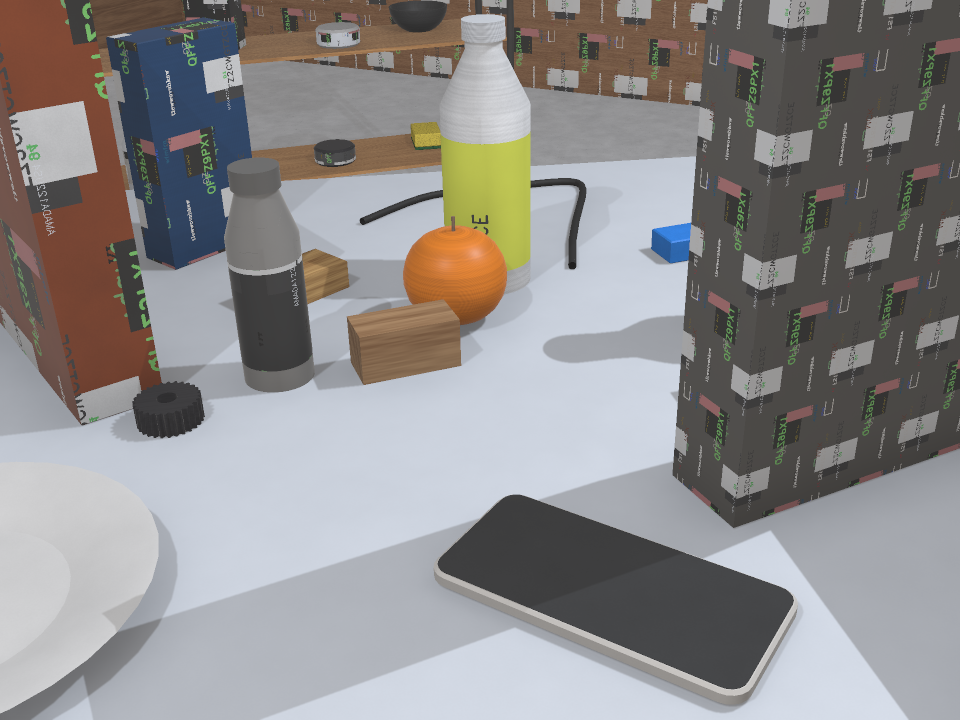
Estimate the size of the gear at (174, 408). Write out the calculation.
True span ~ 3.8 cm
Edges: (135, 416), (202, 403)
Apparent span = sqrt((202 - 135)**2 + (416 - 403)**2) = 68 px
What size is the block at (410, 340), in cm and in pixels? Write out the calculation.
True span ~ 7.0 cm
Edges: (350, 351), (459, 332)
Apparent span = sqrt((459 - 350)**2 + (351 - 332)**2) = 111 px
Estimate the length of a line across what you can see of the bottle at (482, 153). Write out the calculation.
True span ~ 6.3 cm
Edges: (441, 155), (530, 152)
Apparent span = sqrt((530 - 441)**2 + (155 - 152)**2) = 89 px
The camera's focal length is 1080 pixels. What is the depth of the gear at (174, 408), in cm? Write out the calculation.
Depth = focal length * true span / apparent span = 1080 * 3.8 / 68 = 60.4 cm
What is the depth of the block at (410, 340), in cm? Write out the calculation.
Depth = focal length * true span / apparent span = 1080 * 7.0 / 111 = 68.1 cm
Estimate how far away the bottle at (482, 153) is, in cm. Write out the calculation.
Depth = focal length * true span / apparent span = 1080 * 6.3 / 89 = 76.4 cm
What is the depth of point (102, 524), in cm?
53.8
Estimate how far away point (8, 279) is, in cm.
69.2
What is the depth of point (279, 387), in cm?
67.3
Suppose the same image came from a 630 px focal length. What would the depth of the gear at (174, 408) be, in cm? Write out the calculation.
Depth = focal length * true span / apparent span = 630 * 3.8 / 68 = 35.2 cm
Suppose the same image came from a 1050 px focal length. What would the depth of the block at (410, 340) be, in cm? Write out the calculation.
Depth = focal length * true span / apparent span = 1050 * 7.0 / 111 = 66.2 cm
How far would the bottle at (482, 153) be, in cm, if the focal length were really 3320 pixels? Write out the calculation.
Depth = focal length * true span / apparent span = 3320 * 6.3 / 89 = 235.0 cm
